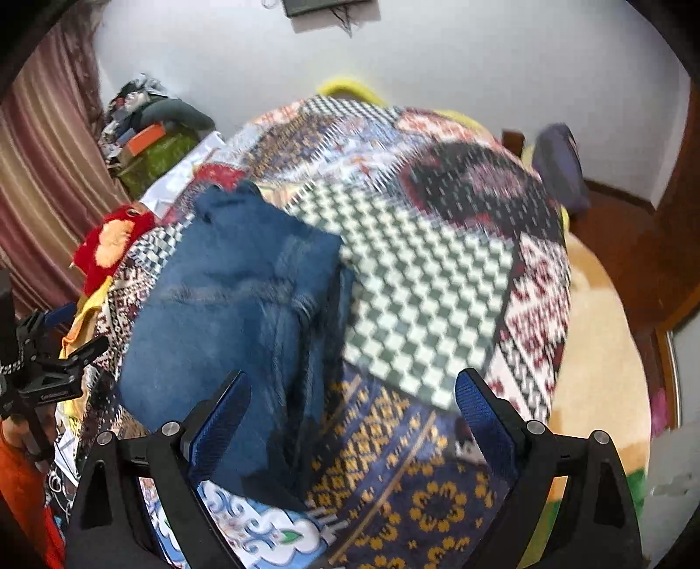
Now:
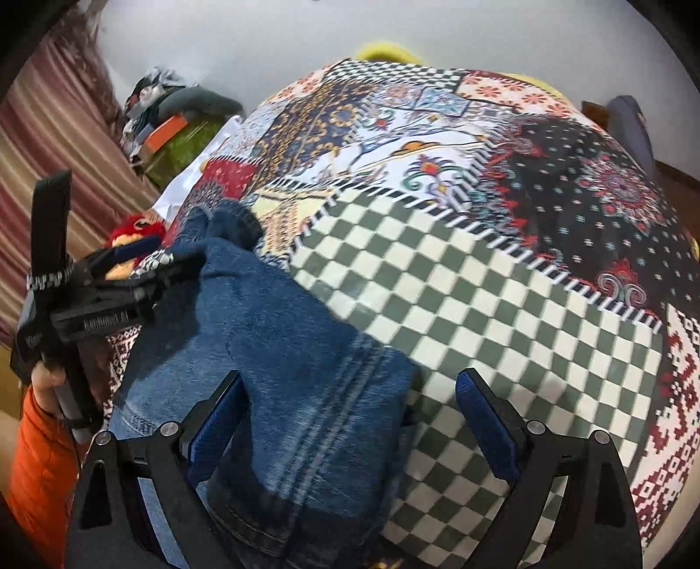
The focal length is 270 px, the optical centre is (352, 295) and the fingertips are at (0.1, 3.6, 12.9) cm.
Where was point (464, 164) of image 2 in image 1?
[385, 169]
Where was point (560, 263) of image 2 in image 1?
[436, 213]
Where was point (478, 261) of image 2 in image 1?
[387, 212]
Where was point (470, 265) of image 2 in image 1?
[383, 214]
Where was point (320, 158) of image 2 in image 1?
[298, 166]
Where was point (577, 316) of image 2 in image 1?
[448, 238]
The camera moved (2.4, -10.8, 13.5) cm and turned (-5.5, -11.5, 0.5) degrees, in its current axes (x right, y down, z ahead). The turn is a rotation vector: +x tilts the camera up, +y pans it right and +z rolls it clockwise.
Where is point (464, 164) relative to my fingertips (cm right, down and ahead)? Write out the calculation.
Same point in image 1: (385, 169)
Lens distortion: large, but it has little effect on this depth
Without the rotation = (385, 169) rotated by (5.5, 11.5, -0.5) degrees = (444, 128)
Shift in y = 128 − 164 = -36 px
Pixels from centre = 128 − 295 = -167 px
Depth = (focal length × move down − pixels from centre × move ahead) ÷ shift = (270 × (-10.8) − (-167) × 13.5) ÷ (-36) = (-2916 − (-2254.5)) ÷ (-36) = -661.5 ÷ (-36) = 18.4 cm
Right of the camera ≈ 8.9 cm
Down from the camera ≈ -10.5 cm
From the fingertips = (right, down, depth) − fingertips = (8.9, -10.5, 18.4) − (0.1, 3.6, 12.9) = (8.8, -14.1, 5.5) cm
If I closed now, would that point be between the fingertips? no
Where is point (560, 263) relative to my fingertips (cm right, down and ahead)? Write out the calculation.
Same point in image 1: (436, 213)
Lens distortion: large, but it has little effect on this depth
Without the rotation = (436, 213) rotated by (5.5, 11.5, -0.5) degrees = (504, 174)
Shift in y = 174 − 263 = -89 px
Pixels from centre = 174 − 295 = -121 px
Depth = (focal length × move down − pixels from centre × move ahead) ÷ shift = (270 × (-10.8) − (-121) × 13.5) ÷ (-89) = (-2916 − (-1633.5)) ÷ (-89) = -1282.5 ÷ (-89) = 14.4 cm
Right of the camera ≈ 14.2 cm
Down from the camera ≈ -2.2 cm
From the fingertips = (right, down, depth) − fingertips = (14.2, -2.2, 14.4) − (0.1, 3.6, 12.9) = (14.1, -5.8, 1.5) cm
If I closed now, would that point be between the fingertips? no
